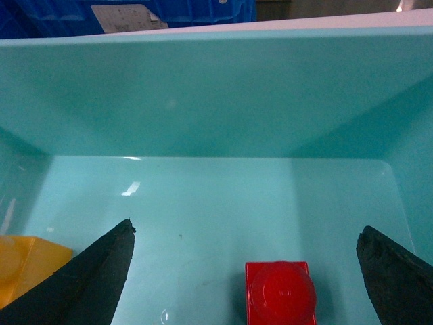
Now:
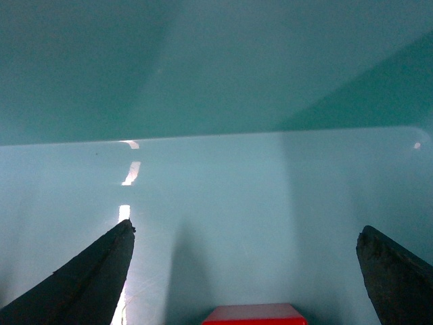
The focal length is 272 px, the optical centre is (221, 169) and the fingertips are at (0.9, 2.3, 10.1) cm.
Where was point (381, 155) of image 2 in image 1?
[359, 178]
